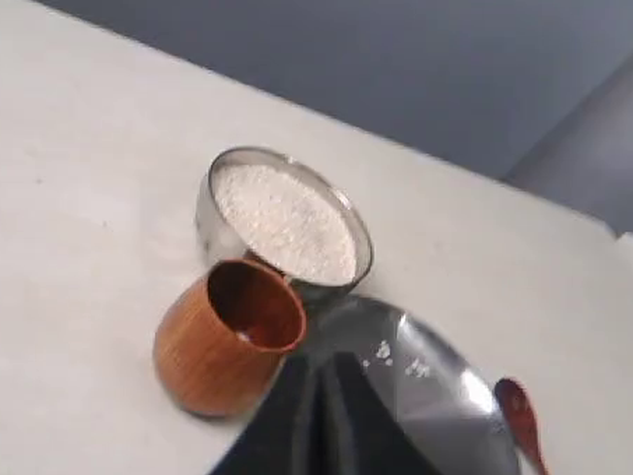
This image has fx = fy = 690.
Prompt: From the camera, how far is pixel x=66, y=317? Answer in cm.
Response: About 40.3 cm

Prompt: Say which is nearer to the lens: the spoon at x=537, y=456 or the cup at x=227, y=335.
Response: The cup

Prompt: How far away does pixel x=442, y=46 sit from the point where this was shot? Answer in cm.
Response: About 104.0 cm

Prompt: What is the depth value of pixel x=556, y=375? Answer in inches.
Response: About 27.0 in

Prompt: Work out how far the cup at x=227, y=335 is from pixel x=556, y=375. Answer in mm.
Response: About 441 mm

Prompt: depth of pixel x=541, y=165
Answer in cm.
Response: About 132.2 cm

